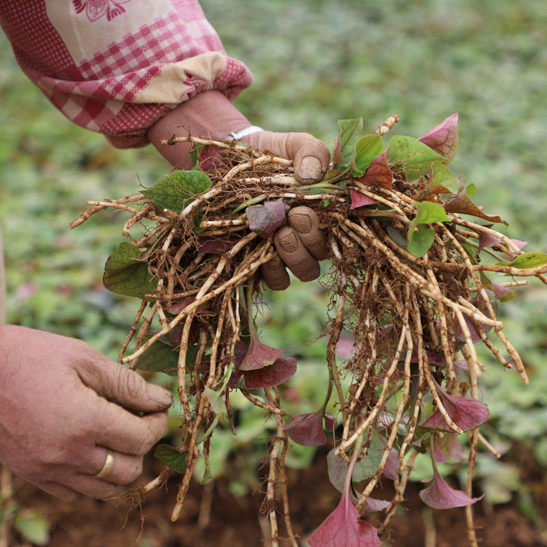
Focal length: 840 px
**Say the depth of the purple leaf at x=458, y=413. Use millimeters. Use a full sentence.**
The depth of the purple leaf at x=458, y=413 is 601 mm.

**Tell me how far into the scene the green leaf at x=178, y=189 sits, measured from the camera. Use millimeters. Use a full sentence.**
Seen from the camera, the green leaf at x=178, y=189 lies at a depth of 629 mm.

